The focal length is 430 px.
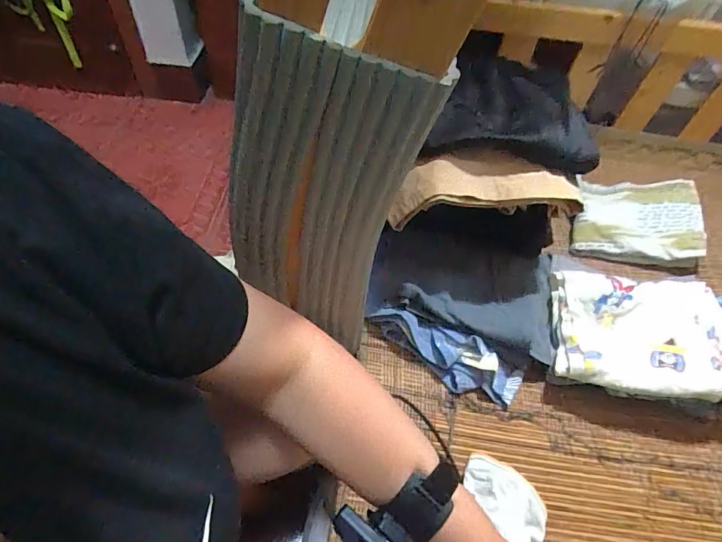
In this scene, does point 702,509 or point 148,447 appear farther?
point 702,509

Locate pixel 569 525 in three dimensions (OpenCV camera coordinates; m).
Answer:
(0.239, 0.291, 0.489)

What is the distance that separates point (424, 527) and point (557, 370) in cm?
32.0

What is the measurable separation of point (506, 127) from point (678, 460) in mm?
467

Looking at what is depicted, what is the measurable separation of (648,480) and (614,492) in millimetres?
48

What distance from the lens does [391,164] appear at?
319mm

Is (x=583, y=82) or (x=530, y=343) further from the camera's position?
(x=583, y=82)

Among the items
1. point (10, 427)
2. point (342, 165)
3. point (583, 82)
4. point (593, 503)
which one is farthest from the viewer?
point (583, 82)

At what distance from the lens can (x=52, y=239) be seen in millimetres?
180

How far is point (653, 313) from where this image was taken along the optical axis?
23.12 inches

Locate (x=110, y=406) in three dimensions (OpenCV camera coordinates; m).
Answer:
(-0.120, 0.065, 0.207)

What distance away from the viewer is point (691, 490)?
1.686ft

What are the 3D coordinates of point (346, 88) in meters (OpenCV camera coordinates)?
(-0.009, -0.114, 0.264)

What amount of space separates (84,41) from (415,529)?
1.54m

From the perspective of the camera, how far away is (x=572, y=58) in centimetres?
74.8

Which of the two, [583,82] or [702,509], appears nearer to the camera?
[702,509]

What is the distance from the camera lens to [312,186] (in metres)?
0.38

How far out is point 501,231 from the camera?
634mm

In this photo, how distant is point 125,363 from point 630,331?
612 millimetres

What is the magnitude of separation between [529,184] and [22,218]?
0.50m

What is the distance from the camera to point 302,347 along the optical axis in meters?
0.32

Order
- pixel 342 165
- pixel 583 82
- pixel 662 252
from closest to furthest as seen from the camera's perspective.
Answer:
1. pixel 342 165
2. pixel 662 252
3. pixel 583 82

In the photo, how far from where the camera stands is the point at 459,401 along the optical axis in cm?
54.5
